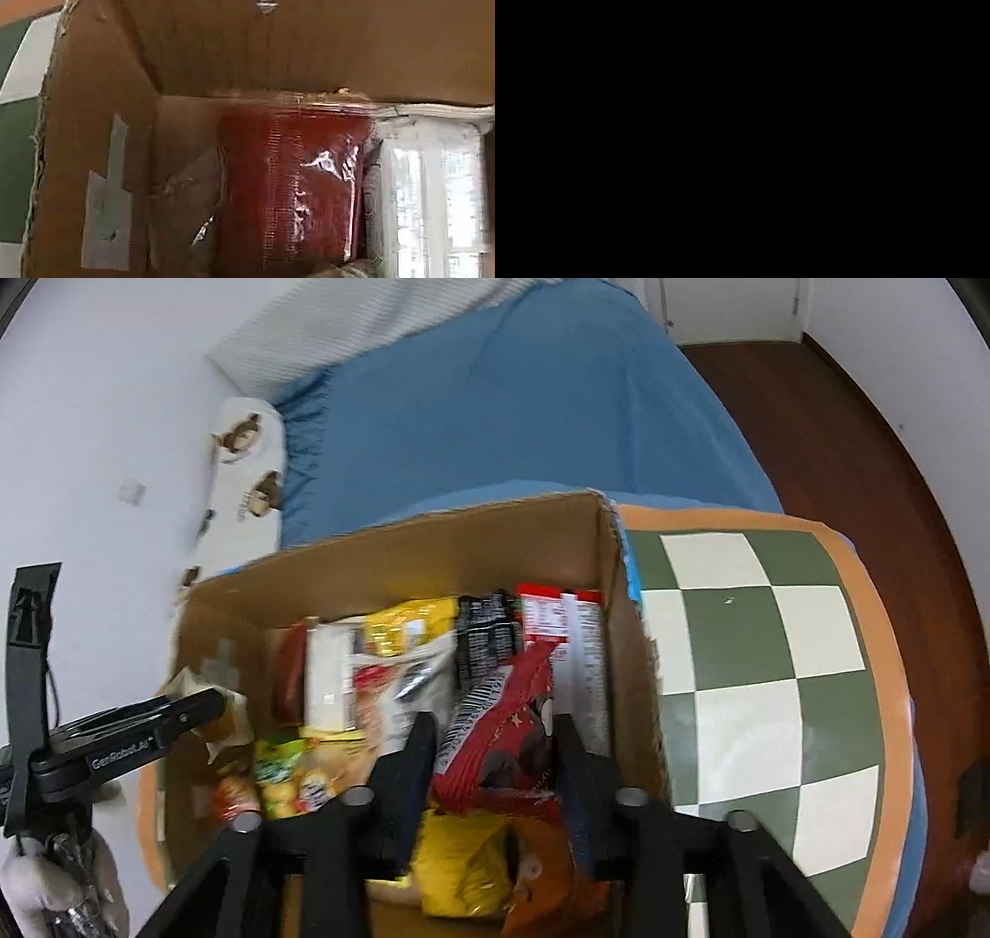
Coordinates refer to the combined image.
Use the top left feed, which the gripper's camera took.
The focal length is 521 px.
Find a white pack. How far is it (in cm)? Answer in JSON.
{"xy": [438, 202], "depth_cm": 19.0}
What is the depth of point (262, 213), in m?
0.195
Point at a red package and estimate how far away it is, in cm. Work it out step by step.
Location: (294, 193)
Edge pixels: (220, 193), (361, 196)
Size in pixels = √((361 − 220)² + (196 − 193)²) = 141 px
Real size ≈ 5.5 cm
Distance from the camera = focal length × real size ÷ size in pixels = 521 × 5.5 ÷ 141 = 20.3 cm
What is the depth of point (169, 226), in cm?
20.8
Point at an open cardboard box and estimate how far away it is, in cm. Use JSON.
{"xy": [260, 33], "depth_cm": 16.1}
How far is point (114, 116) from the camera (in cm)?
16.0
